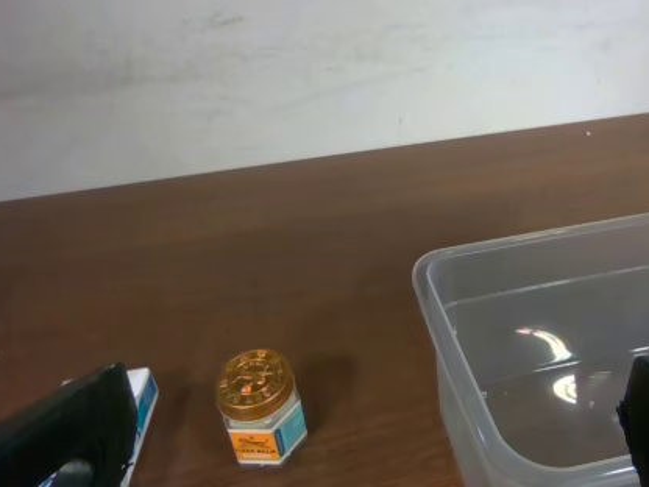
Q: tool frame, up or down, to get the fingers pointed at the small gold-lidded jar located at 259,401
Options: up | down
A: down
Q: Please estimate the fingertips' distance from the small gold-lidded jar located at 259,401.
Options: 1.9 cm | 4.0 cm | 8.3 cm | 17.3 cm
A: 17.3 cm
